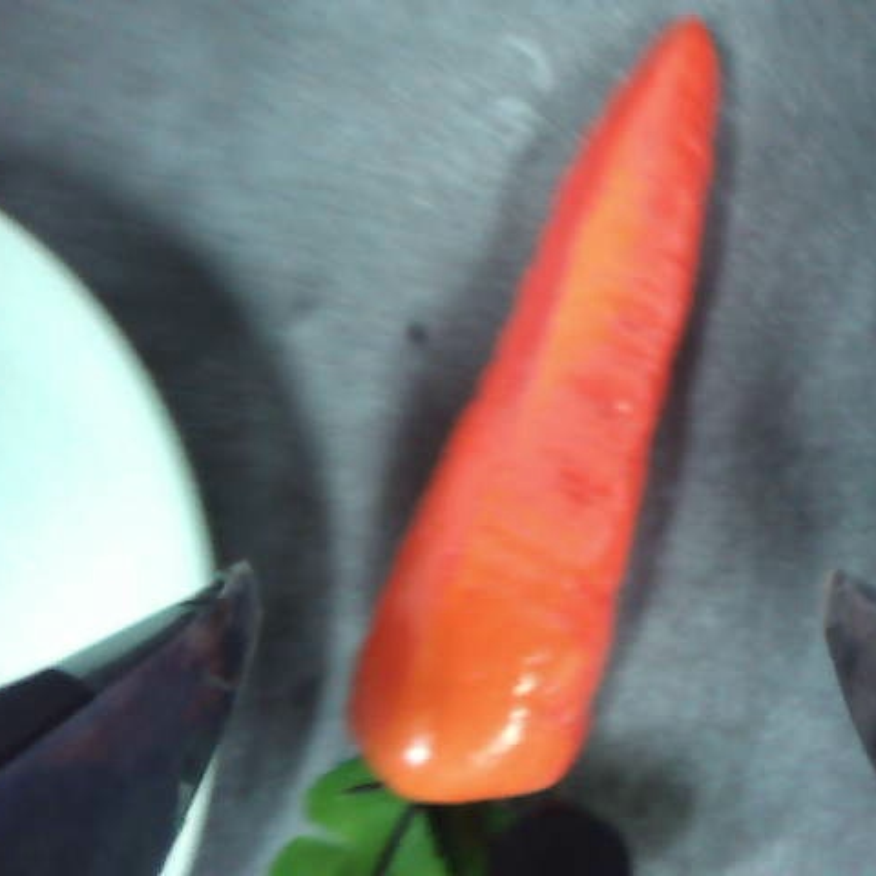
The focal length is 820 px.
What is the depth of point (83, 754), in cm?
8.8
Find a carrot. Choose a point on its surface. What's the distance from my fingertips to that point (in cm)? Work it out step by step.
Where the fingertips would meet: at (544, 594), depth ≈ 13.4 cm
Carrot: at (484, 656), depth ≈ 12.3 cm
Ahead = object depth - fingertip depth = 12.3 - 13.4 = -1.1 cm
Right of the fingertips ≈ -0.9 cm
Down from the fingertips ≈ 0.7 cm
Distance = sqrt(ahead^2 + right^2 + down^2) = sqrt((-1.1)^2 + (-0.9)^2 + 0.7^2) = 1.6 cm
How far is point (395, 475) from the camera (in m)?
0.163
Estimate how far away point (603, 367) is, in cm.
13.6
